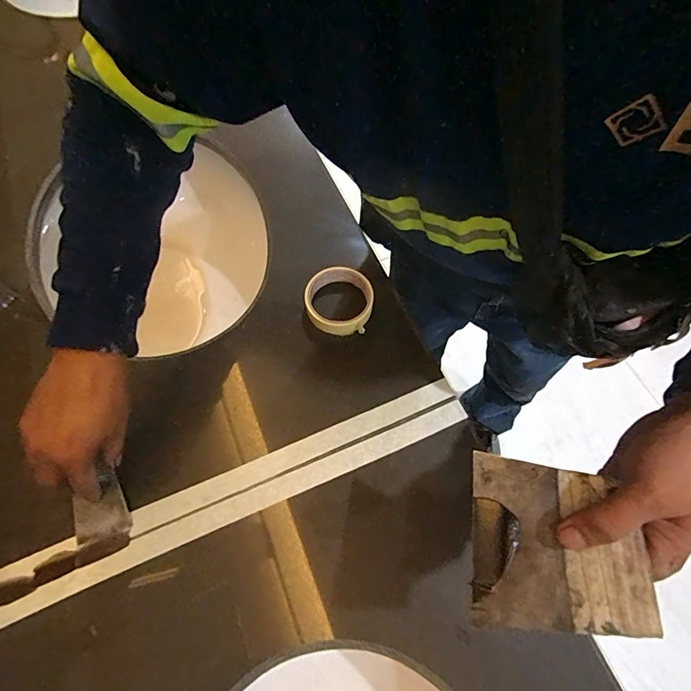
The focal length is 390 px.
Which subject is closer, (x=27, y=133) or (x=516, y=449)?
(x=27, y=133)

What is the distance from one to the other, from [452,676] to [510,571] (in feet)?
0.65

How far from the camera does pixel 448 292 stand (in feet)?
2.19

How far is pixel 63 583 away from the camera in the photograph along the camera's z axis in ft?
1.28

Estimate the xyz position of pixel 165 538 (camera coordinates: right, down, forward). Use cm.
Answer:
(-18.7, 20.0, 40.8)

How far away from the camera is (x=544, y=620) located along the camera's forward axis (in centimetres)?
23.8

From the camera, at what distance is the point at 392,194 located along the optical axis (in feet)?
1.17

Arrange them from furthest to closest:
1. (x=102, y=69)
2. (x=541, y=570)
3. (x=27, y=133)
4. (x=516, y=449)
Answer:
(x=516, y=449) > (x=27, y=133) > (x=102, y=69) > (x=541, y=570)

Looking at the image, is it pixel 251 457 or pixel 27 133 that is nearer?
pixel 251 457

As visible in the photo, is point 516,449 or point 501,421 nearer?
point 501,421

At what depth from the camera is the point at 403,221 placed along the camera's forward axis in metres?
0.39

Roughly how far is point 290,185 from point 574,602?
598 millimetres

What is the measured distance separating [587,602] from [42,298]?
69.8 centimetres

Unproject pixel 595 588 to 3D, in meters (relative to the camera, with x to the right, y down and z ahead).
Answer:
(0.150, 0.146, 0.236)

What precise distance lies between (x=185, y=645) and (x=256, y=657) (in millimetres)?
70

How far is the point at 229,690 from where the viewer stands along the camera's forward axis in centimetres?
35.9

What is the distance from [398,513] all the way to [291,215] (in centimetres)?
44.0

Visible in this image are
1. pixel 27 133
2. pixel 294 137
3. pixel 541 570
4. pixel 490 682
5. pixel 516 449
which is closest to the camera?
pixel 541 570

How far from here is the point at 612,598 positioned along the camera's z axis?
230 millimetres

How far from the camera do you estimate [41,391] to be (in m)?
0.34

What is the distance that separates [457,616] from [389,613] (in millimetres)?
67

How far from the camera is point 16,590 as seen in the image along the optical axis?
0.39 meters

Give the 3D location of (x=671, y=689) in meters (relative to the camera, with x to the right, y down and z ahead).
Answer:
(0.861, 0.907, 1.038)
